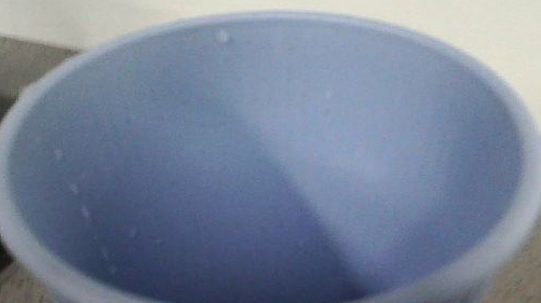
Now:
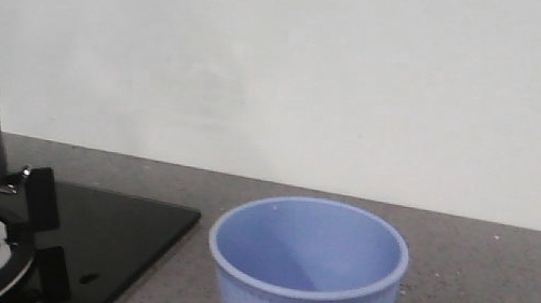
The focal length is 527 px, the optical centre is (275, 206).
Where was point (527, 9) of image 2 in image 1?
out of view
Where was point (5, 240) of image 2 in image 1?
out of view
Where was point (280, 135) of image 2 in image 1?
hidden
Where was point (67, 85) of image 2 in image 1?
out of view
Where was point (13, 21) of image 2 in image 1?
out of view
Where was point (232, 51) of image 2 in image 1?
out of view
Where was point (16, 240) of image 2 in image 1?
out of view
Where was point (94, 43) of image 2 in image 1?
out of view
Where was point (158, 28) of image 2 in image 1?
out of view
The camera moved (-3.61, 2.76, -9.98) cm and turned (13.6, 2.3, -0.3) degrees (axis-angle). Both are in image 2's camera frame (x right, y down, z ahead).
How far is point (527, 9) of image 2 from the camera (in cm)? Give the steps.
Match in image 1: out of view, so can't triangulate
Depth ≈ 41.8 cm
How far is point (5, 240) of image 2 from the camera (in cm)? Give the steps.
Match in image 1: out of view, so can't triangulate
Depth ≈ 38.0 cm
